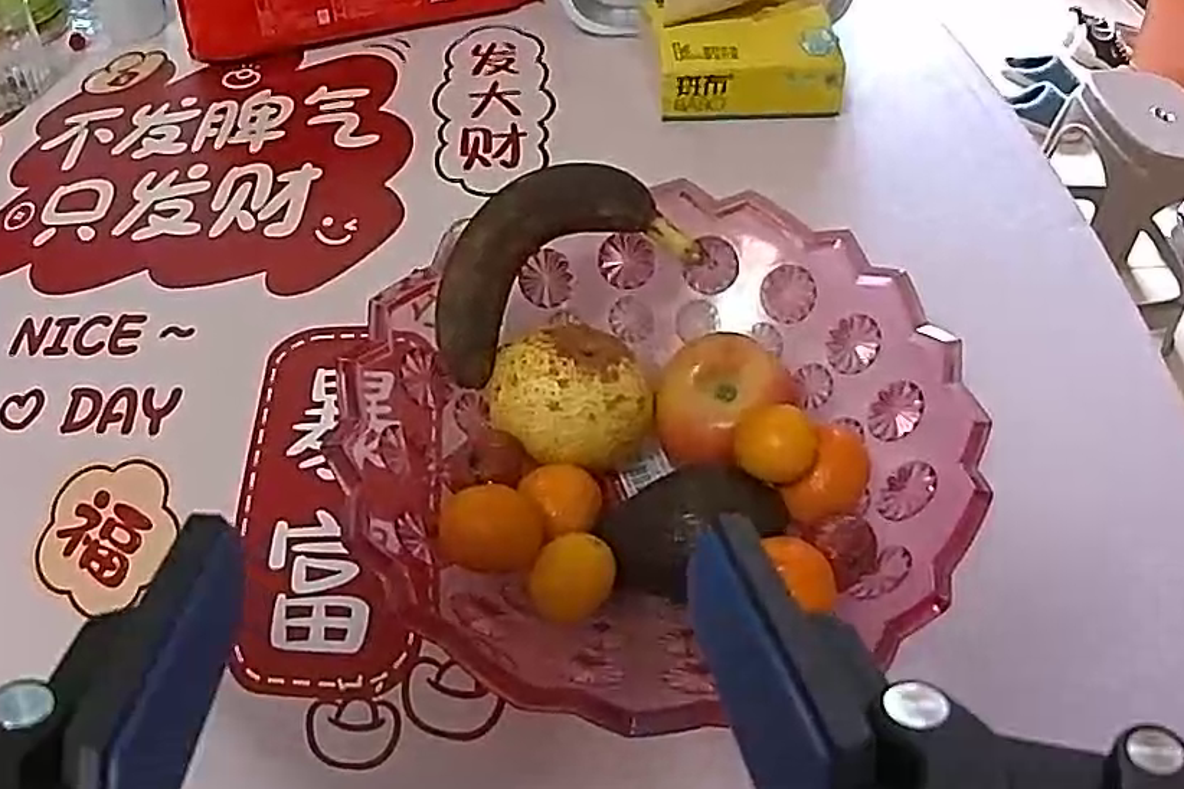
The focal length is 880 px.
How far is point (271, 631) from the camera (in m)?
0.365
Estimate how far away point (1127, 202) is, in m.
1.113
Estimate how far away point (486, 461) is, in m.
0.364
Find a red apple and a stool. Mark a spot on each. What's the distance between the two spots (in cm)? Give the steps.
Red apple: pixel (715, 377), depth ≈ 37.2 cm
Stool: pixel (1163, 150), depth ≈ 102.9 cm
Offset across the image ≈ 100.2 cm
Depth offset = 102.9 - 37.2 = 65.7 cm
Distance = √(offset across the image² + depth offset²) = √(100.2² + 65.7²) = 119.8 cm
